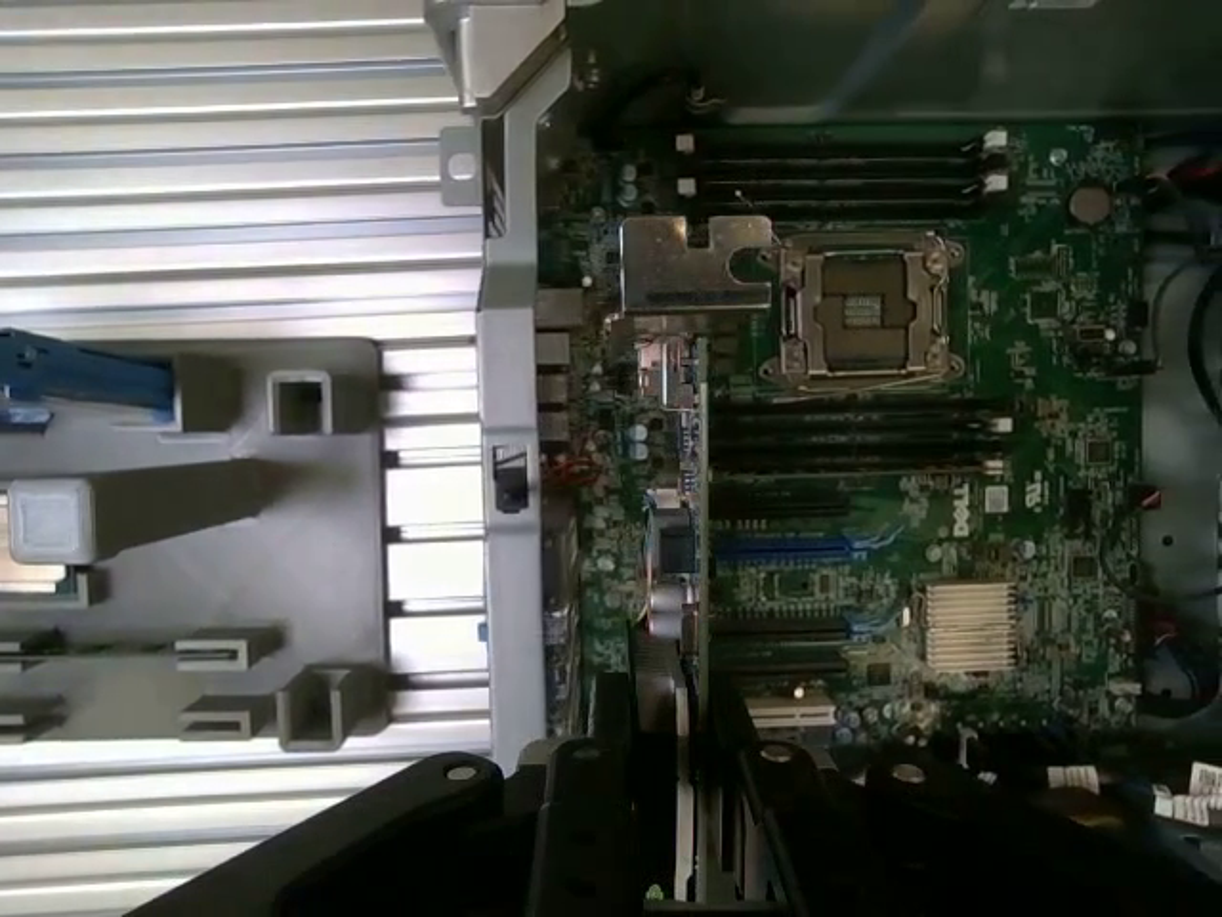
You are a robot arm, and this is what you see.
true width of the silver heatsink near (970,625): 45 millimeters
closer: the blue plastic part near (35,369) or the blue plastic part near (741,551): the blue plastic part near (35,369)
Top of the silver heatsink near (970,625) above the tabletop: 26 millimeters
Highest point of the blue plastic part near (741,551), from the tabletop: 22 millimeters
